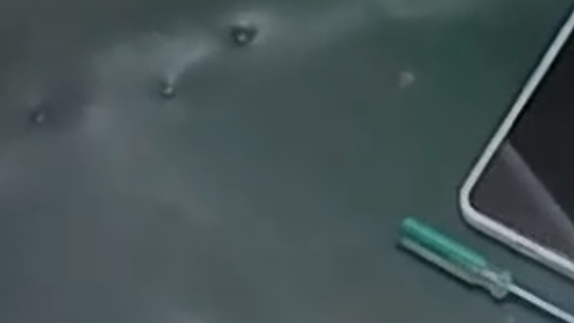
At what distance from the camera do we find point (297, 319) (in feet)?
1.756

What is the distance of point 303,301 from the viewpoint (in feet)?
1.767

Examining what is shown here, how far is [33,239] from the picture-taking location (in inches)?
21.77

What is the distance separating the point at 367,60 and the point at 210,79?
74mm

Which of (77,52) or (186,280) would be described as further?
(77,52)

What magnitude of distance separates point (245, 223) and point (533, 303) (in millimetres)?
130

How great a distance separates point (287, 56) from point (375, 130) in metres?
0.057

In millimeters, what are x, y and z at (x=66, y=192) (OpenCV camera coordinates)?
(-98, 14, 565)

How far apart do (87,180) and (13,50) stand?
8.3cm

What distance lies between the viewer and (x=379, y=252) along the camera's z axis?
544mm

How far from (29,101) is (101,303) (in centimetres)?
10.6

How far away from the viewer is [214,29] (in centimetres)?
60.6

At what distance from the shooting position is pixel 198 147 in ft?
1.890

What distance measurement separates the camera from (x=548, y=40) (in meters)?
0.590

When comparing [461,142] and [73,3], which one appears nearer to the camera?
[461,142]

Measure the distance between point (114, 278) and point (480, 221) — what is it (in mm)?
161

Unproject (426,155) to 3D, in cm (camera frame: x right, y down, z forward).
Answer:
(6.2, -0.3, 56.3)

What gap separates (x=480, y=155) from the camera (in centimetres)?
56.2

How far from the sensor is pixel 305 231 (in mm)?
555

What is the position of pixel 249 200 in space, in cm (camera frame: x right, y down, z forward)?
(-1.6, 1.7, 56.4)

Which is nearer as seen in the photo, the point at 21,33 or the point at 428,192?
the point at 428,192
